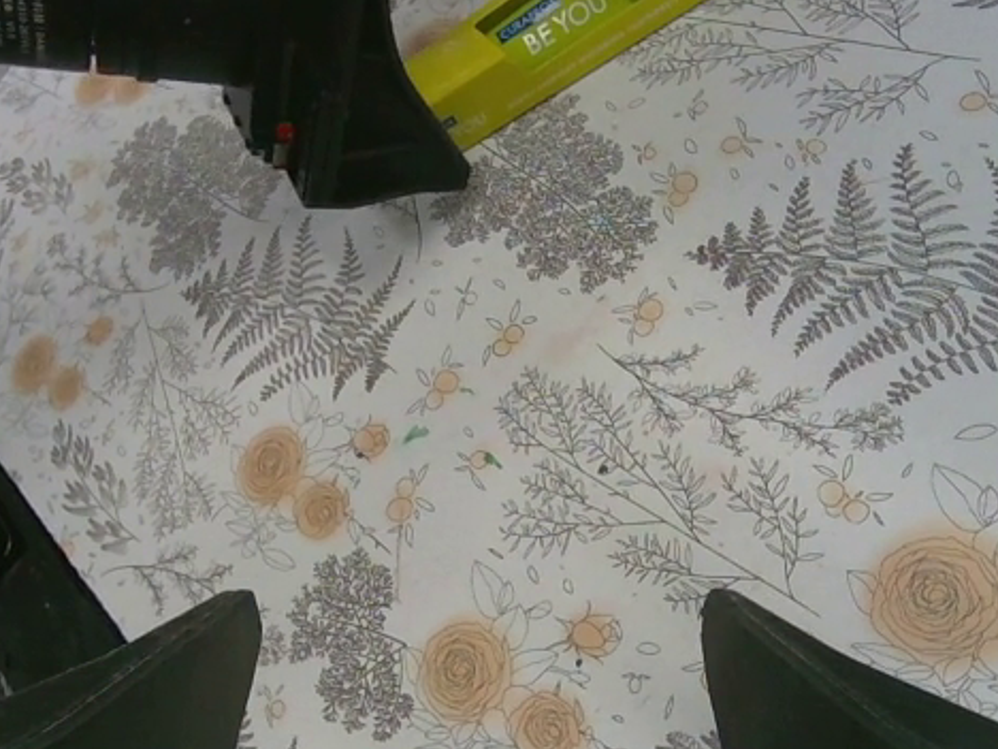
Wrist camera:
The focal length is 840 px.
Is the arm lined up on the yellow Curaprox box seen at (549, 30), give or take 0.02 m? no
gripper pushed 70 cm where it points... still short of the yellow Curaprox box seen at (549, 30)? no
